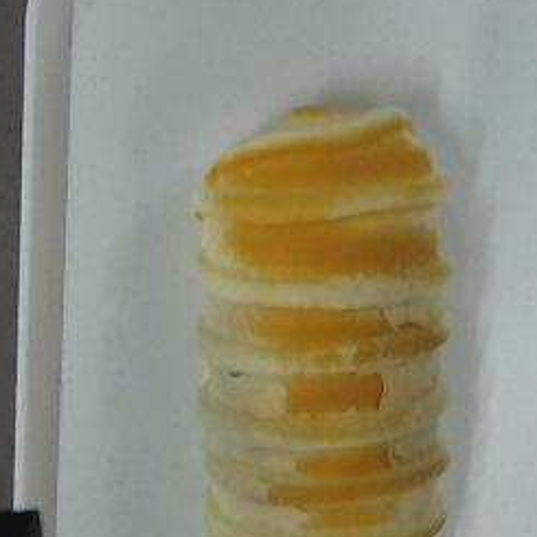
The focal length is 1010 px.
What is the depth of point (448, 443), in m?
0.30
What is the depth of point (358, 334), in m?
0.25
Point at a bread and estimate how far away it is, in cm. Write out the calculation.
Pixel: (325, 268)
Edge pixels: (203, 389), (442, 386)
Size in pixels = √((442 - 203)² + (389 - 386)²) = 239 px
Real size ≈ 6.3 cm
Distance = focal length · real size / size in pixels = 1010 · 6.3 / 239 = 26.6 cm
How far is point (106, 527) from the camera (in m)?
0.30
